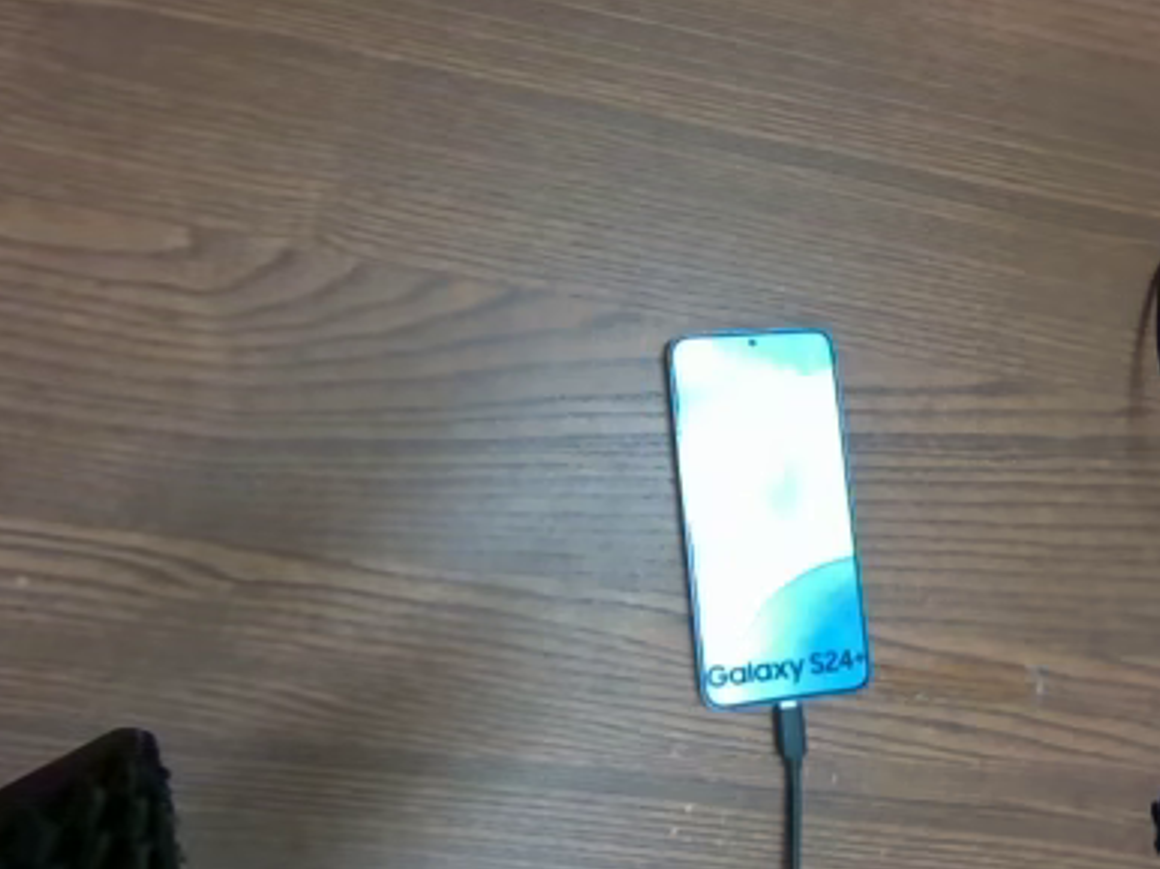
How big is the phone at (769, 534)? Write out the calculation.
Actual span ≈ 15.7 cm
Opposite edges: (750, 332), (786, 700)
Span in pixels = sqrt((786 - 750)^2 + (700 - 332)^2) = 370 px
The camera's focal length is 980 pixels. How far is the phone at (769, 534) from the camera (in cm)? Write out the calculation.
Distance = focal length * actual span / span in pixels = 980 * 15.7 / 370 = 41.6 cm
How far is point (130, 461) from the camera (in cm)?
37.5
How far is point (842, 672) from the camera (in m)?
0.415
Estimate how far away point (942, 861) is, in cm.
42.4
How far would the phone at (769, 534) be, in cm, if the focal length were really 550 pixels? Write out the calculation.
Distance = focal length * actual span / span in pixels = 550 * 15.7 / 370 = 23.3 cm
